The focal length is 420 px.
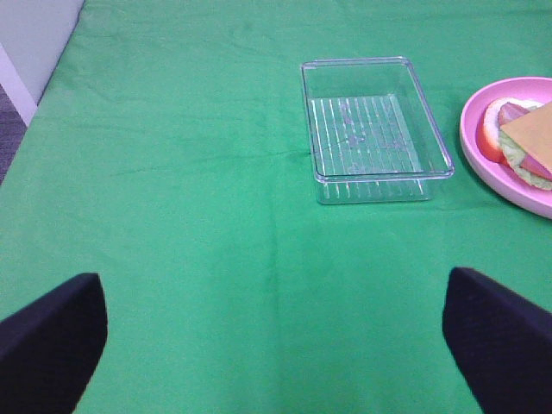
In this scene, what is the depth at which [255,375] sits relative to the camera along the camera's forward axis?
340mm

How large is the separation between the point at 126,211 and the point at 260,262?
0.500 feet

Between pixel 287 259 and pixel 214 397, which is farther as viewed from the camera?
pixel 287 259

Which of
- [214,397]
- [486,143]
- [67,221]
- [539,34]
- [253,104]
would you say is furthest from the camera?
[539,34]

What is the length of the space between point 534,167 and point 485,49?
0.844 ft

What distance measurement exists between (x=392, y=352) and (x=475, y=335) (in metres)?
0.267

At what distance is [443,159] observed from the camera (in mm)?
421

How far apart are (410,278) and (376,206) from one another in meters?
0.084

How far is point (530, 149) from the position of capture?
45.1cm

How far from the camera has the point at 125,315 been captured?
0.373m

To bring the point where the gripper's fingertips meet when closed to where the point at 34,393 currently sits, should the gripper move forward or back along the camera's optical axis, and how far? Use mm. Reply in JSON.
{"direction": "back", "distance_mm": 33}

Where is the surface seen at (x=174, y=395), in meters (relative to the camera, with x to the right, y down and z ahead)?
(-0.077, 0.160, 0.332)

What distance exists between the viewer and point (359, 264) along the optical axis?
1.314 feet

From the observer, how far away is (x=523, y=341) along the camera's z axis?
8.8cm

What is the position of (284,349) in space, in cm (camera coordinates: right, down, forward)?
(0.8, 13.3, 35.2)

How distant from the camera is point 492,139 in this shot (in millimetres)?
469

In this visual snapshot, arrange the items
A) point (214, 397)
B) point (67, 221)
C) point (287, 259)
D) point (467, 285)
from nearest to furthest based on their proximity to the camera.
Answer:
point (467, 285) < point (214, 397) < point (287, 259) < point (67, 221)

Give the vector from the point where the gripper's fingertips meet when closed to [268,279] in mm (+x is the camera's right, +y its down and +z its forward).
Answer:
(-5, 52, 272)

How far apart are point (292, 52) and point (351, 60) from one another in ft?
0.405

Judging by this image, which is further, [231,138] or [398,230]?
[231,138]

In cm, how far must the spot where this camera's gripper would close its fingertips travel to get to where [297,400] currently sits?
24.6

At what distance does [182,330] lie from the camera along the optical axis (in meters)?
0.364

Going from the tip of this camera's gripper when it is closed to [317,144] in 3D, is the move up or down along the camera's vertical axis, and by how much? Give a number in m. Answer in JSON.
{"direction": "up", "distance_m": 0.082}

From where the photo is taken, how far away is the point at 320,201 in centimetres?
44.6

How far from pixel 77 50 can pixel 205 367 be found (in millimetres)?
505

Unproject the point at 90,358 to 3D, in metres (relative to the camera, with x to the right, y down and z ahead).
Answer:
(-0.047, 0.044, 0.111)
